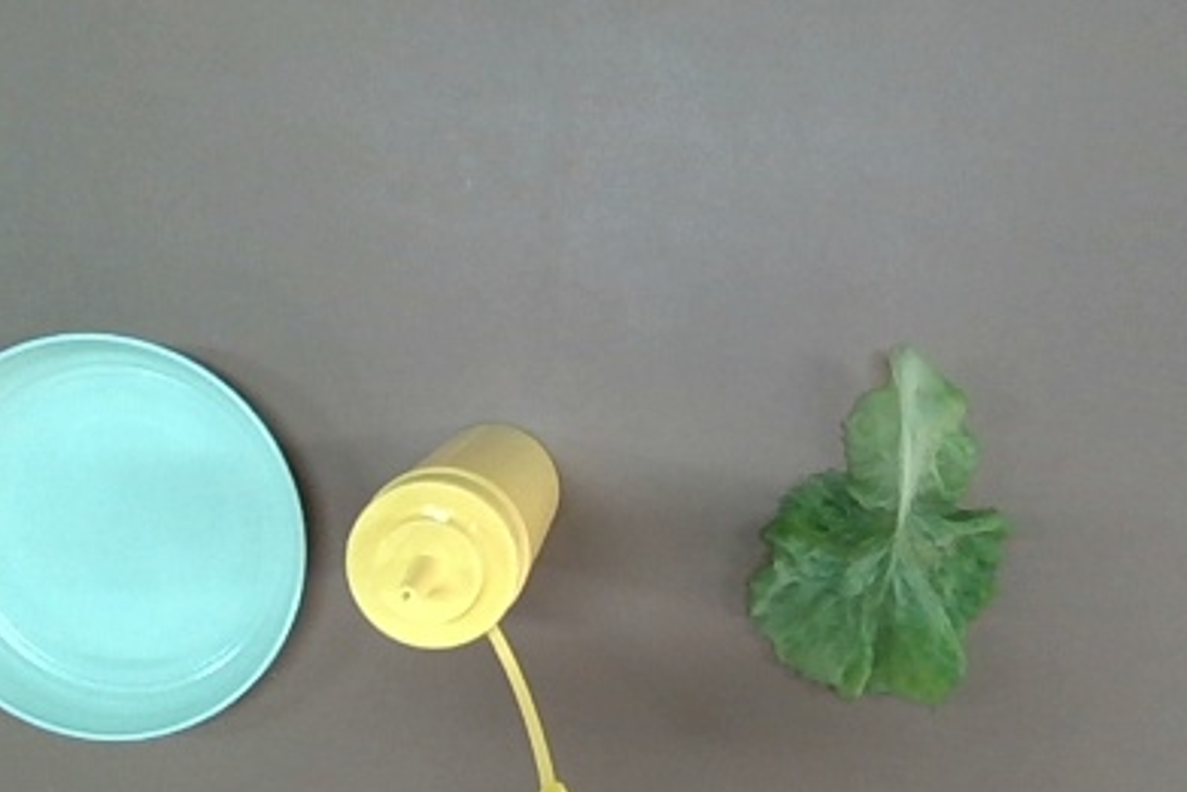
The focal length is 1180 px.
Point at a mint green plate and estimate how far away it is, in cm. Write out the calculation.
Pixel: (98, 514)
Edge pixels: (100, 335), (100, 738)
Span in the image = 738 − 335 = 403 px
Real span ≈ 19.7 cm
Distance from the camera = focal length × real span / span in the image = 1180 × 19.7 / 403 = 57.7 cm
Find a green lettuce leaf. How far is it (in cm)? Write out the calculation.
Pixel: (881, 568)
Edge pixels: (807, 676), (976, 450)
Span in the image = √((976 − 807)² + (676 − 450)²) = 282 px
Real span ≈ 13.7 cm
Distance from the camera = focal length × real span / span in the image = 1180 × 13.7 / 282 = 57.3 cm
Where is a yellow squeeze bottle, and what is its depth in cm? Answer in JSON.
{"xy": [441, 550], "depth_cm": 40.3}
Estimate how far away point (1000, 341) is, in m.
0.56
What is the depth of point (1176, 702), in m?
0.58
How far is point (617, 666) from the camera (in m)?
0.59
